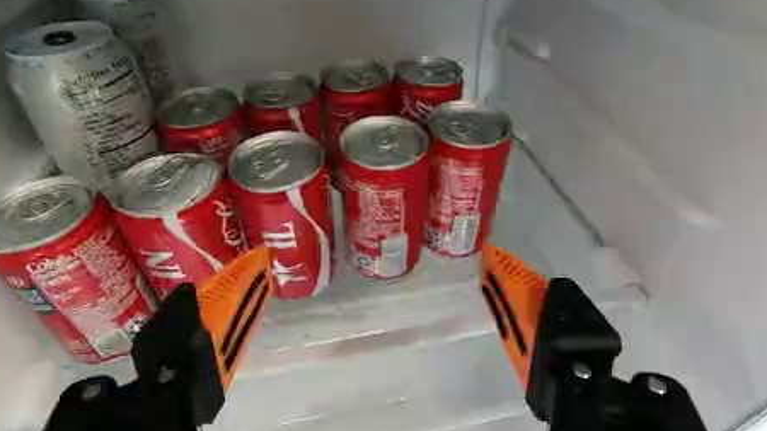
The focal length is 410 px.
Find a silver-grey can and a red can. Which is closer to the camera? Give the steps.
Silver-grey can: pixel (74, 75), depth: about 22.2 cm
Red can: pixel (50, 241), depth: about 18.5 cm
Depths: 18.5 < 22.2
Answer: red can
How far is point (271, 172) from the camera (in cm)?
22.4
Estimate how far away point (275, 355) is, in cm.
23.9
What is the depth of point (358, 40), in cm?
41.5
